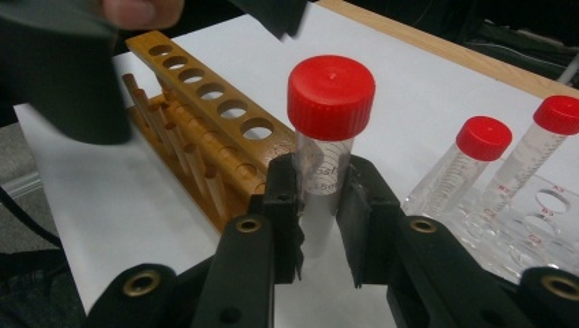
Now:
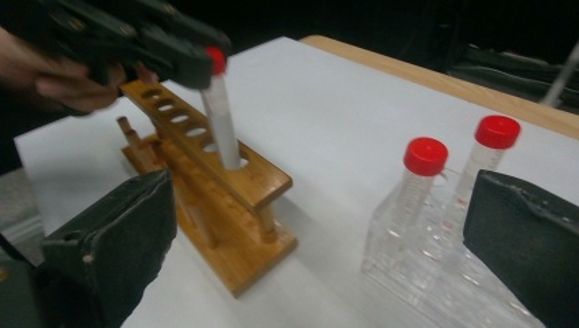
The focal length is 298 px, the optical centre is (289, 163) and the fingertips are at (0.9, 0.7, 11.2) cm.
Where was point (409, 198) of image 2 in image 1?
[450, 182]
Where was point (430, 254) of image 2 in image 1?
[466, 242]
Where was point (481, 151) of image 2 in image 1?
[539, 135]
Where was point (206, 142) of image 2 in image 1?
[225, 108]
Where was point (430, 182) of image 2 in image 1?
[482, 167]
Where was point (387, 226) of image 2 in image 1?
[420, 210]
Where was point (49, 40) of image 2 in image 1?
out of view
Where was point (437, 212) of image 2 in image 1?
[470, 198]
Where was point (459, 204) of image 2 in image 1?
[499, 190]
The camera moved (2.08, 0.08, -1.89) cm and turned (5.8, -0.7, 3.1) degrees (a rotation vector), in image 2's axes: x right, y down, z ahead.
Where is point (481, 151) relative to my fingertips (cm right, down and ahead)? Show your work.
Same point in image 1: (539, 135)
Lens distortion: small
Corrected for the turn = (539, 135) rotated by (-5.8, 0.7, -3.1) degrees = (542, 151)
Parallax in x = 542 - 481 = 61 px
Pixels from centre = 542 - 289 = 253 px
Depth = (focal length × move right - pixels from centre × move ahead) / parallax = (298 × 2.08 - 253 × (-1.89)) / 61 = (619.84 - (-478.17)) / 61 = 1098.01 / 61 = 18.0 cm
Right of the camera = (x - centre x) × depth / focal length = (481 - 289) × 18.0 / 298 = 11.6 cm
Down from the camera = (y - centre y) × depth / focal length = (151 - 163) × 18.0 / 298 = -0.7 cm
Offset = (right, down, depth) - fingertips = (11.6, -0.7, 18.0) - (0.9, 0.7, 11.2) = (10.7, -1.4, 6.8) cm
Between the fingers? no
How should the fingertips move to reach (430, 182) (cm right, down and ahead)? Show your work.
Same point in image 1: (482, 167)
Lens distortion: small
Corrected for the turn = (482, 167) rotated by (-5.8, 0.7, -3.1) degrees = (489, 187)
Parallax in x = 489 - 430 = 59 px
Pixels from centre = 489 - 289 = 200 px
Depth = (focal length × move right - pixels from centre × move ahead) / parallax = (298 × 2.08 - 200 × (-1.89)) / 59 = (619.84 - (-378)) / 59 = 997.84 / 59 = 16.9 cm
Right of the camera = (x - centre x) × depth / focal length = (430 - 289) × 16.9 / 298 = 8.0 cm
Down from the camera = (y - centre y) × depth / focal length = (182 - 163) × 16.9 / 298 = 1.1 cm
Offset = (right, down, depth) - fingertips = (8.0, 1.1, 16.9) - (0.9, 0.7, 11.2) = (7.1, 0.4, 5.7) cm
Between the fingers? no
